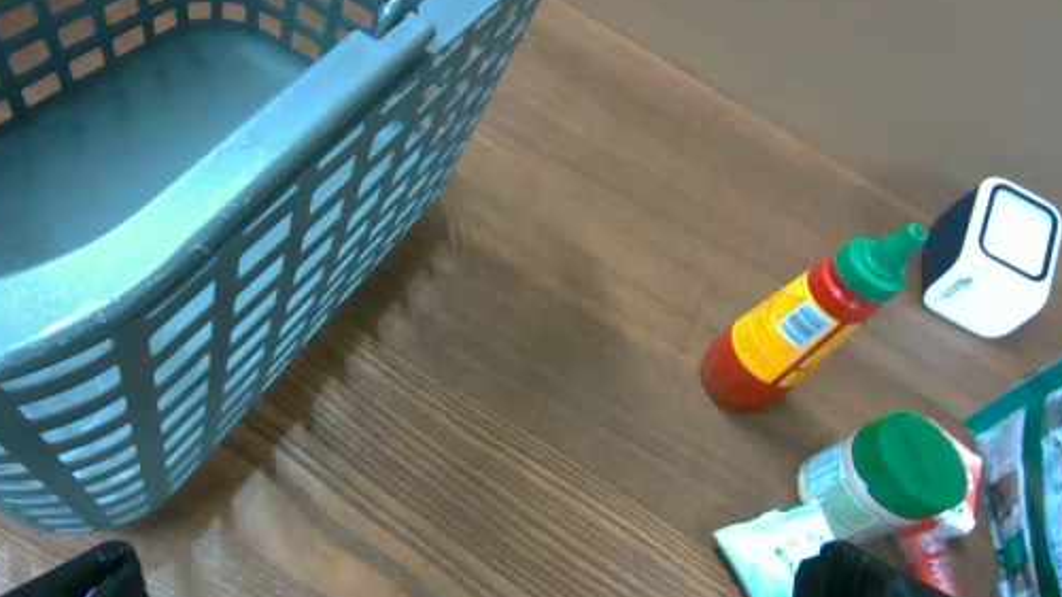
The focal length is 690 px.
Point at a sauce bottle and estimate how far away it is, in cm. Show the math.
Pixel: (793, 330)
Edge pixels: (713, 399), (914, 223)
Size in the image = √((914 - 713)² + (399 - 223)²) = 267 px
True size ≈ 17.9 cm
Distance from the camera = focal length · true size / size in the image = 690 · 17.9 / 267 = 46.3 cm
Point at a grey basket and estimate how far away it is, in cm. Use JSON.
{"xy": [132, 139], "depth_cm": 45.4}
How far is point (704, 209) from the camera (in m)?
0.63
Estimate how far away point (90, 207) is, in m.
0.42
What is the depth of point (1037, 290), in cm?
59.8
